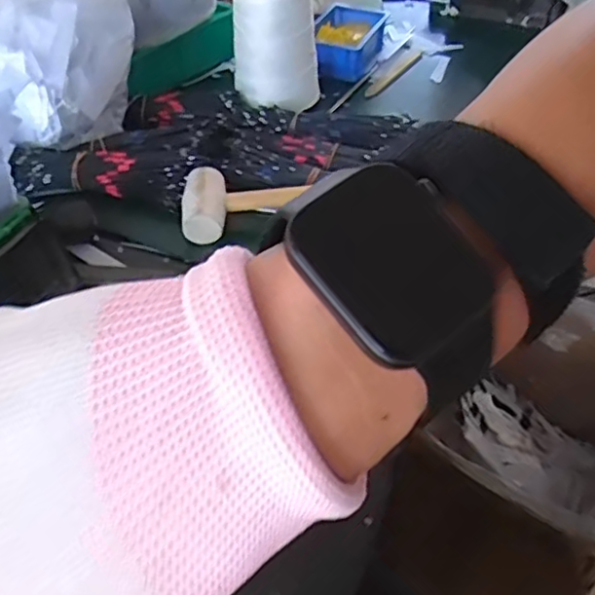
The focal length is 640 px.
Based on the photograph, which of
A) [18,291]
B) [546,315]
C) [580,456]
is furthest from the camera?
[580,456]

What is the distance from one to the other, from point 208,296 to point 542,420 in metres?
1.15

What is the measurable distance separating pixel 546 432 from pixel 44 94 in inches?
38.40

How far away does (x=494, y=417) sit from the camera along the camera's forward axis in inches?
41.34

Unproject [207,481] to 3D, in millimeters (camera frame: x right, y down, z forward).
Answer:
(-19, 39, 141)

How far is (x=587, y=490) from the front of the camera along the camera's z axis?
3.490 feet

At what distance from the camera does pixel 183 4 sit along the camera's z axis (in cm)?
84.4

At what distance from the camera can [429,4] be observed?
1129 millimetres

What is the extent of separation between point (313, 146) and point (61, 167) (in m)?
0.29

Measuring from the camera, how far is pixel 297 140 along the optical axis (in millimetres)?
765

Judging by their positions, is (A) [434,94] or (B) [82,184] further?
(A) [434,94]

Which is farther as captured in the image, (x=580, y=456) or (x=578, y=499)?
(x=580, y=456)

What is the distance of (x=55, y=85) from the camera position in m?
0.71

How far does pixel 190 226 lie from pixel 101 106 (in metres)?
0.22

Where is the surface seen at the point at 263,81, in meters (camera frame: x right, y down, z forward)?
(-0.045, -0.286, 0.830)

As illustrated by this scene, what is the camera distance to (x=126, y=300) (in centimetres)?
15.2

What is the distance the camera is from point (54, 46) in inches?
28.15

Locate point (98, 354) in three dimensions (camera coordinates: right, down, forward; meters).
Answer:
(-0.044, 0.013, 0.143)

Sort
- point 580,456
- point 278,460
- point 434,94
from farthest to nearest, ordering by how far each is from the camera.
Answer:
point 580,456
point 434,94
point 278,460

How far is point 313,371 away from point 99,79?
27.53 inches

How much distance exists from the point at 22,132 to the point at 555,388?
2.983 ft

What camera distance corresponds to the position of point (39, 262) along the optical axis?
1.863ft

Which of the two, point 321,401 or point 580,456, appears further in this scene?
point 580,456
